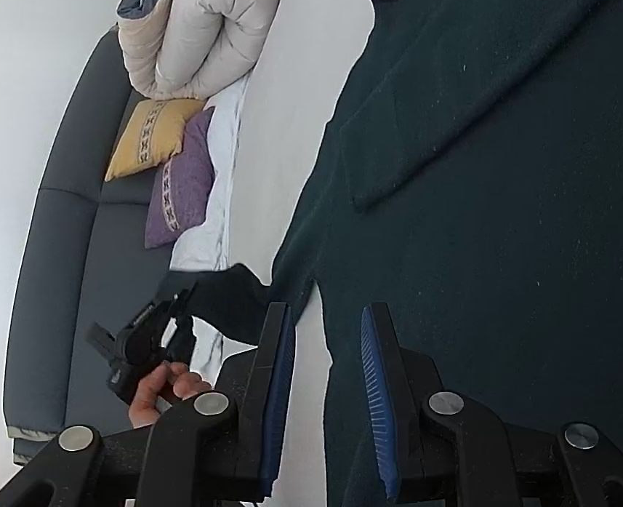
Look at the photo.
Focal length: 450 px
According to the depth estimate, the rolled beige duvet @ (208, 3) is four feet from the camera.
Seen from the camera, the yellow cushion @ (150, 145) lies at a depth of five feet.
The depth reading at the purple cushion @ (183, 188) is five feet.
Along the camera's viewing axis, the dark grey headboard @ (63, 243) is five feet out.
